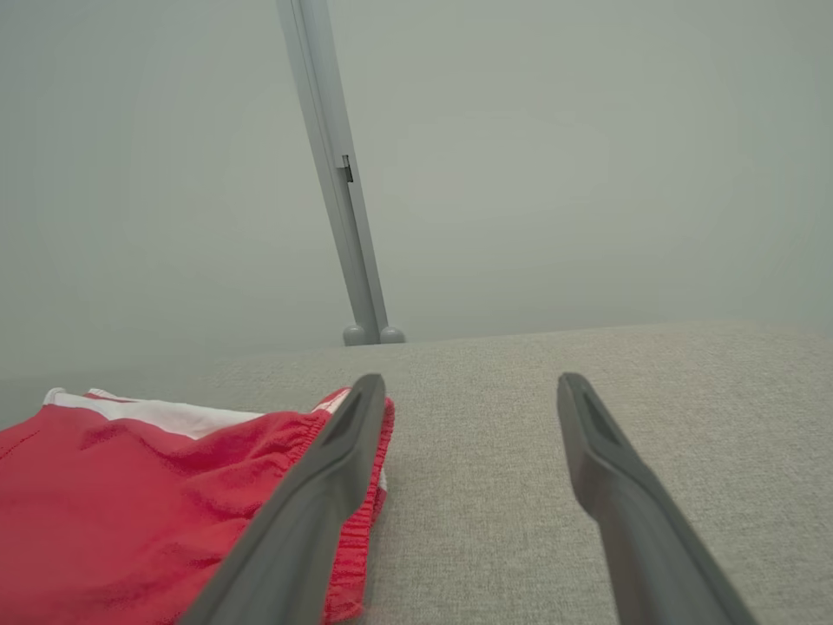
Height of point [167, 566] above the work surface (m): 0.000
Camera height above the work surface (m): 0.168
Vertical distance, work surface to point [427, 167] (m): 0.123
